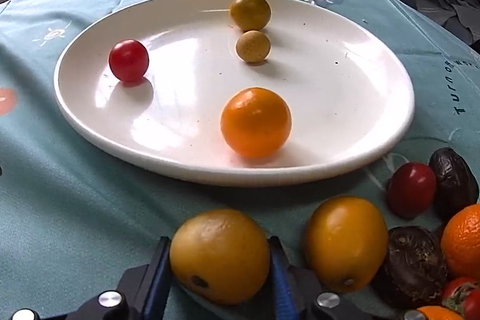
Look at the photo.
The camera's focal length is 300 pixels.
If the tomato at (x=127, y=59) were nudged toward the picture's centre line, which way would it travel, right or left?
Answer: right
If every pixel's y is replaced by the image height minus y, which side of the orange fruit at (x=256, y=122) does the tomato at (x=127, y=59) land on, left or right?
Answer: left
If the robot must leave behind whichever item appears nearer the bottom of the photo, which of the orange fruit at (x=256, y=122) or the tomato at (x=127, y=59) does it take?
Answer: the tomato
